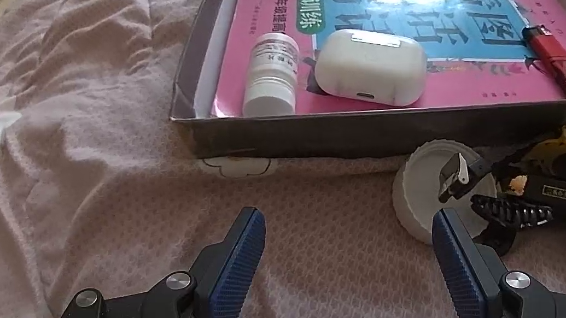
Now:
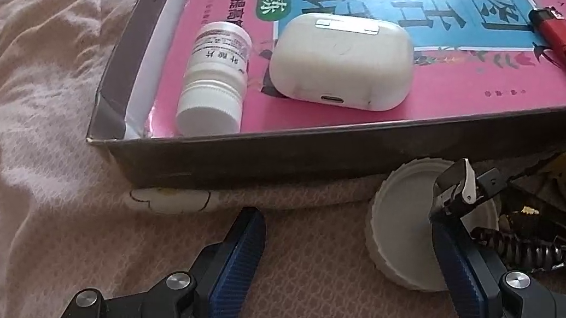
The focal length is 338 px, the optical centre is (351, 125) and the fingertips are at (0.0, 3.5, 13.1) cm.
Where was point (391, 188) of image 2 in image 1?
[412, 160]
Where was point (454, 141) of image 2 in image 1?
[459, 126]
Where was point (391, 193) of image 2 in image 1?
[412, 164]
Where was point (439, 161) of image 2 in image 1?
[451, 142]
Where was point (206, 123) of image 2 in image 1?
[271, 107]
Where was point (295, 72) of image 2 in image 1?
[336, 74]
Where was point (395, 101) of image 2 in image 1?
[413, 98]
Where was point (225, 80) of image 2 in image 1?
[283, 77]
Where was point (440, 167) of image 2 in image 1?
[452, 147]
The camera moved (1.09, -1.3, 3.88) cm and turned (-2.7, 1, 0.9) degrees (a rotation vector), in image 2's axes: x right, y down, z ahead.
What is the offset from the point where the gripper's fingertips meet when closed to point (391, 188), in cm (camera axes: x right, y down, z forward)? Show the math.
Match in image 1: (412, 160)
Lens distortion: small
Corrected for the turn = (412, 160) rotated by (2.7, -1, -0.9) degrees = (406, 143)
Parallax in y = 143 - 188 = -45 px
Pixels from centre = 143 - 125 = 18 px
Depth = (focal length · move down - pixels from centre · move ahead) / parallax = (338 · (-1.3) - 18 · 3.88) / (-45) = (-439.4 - 69.84) / (-45) = -509.24 / (-45) = 11.3 cm
Right of the camera = (x - centre x) · depth / focal length = (391 - 351) · 11.3 / 338 = 1.3 cm
Down from the camera = (y - centre y) · depth / focal length = (188 - 125) · 11.3 / 338 = 2.1 cm
Offset = (right, down, depth) - fingertips = (1.3, 2.1, 11.3) - (0.0, 3.5, 13.1) = (1.3, -1.4, -1.8) cm
If I closed now, would that point be between the fingertips? maybe
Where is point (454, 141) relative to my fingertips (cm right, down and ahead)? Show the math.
Match in image 1: (459, 126)
Lens distortion: small
Corrected for the turn = (459, 126) rotated by (2.7, -1, -0.9) degrees = (453, 108)
Parallax in y = 108 - 141 = -33 px
Pixels from centre = 108 - 125 = -17 px
Depth = (focal length · move down - pixels from centre · move ahead) / parallax = (338 · (-1.3) - (-17) · 3.88) / (-33) = (-439.4 - (-65.96)) / (-33) = -373.44 / (-33) = 11.3 cm
Right of the camera = (x - centre x) · depth / focal length = (454 - 351) · 11.3 / 338 = 3.4 cm
Down from the camera = (y - centre y) · depth / focal length = (141 - 125) · 11.3 / 338 = 0.5 cm
Offset = (right, down, depth) - fingertips = (3.4, 0.5, 11.3) - (0.0, 3.5, 13.1) = (3.4, -3.0, -1.8) cm
If I closed now, would that point be between the fingertips? no
